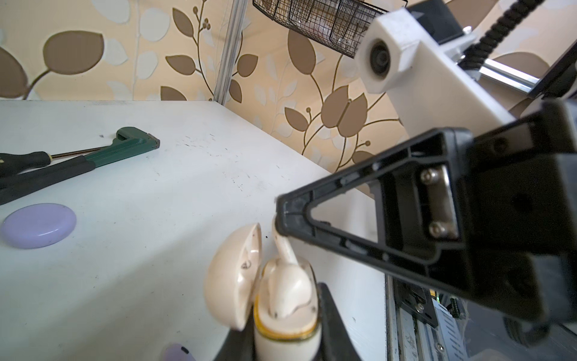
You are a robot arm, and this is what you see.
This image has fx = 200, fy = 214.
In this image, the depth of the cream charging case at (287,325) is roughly 59 mm.
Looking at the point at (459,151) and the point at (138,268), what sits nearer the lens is the point at (459,151).
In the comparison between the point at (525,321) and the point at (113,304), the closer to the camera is the point at (525,321).
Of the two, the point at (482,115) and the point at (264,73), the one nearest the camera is the point at (482,115).
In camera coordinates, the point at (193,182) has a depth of 369 mm.
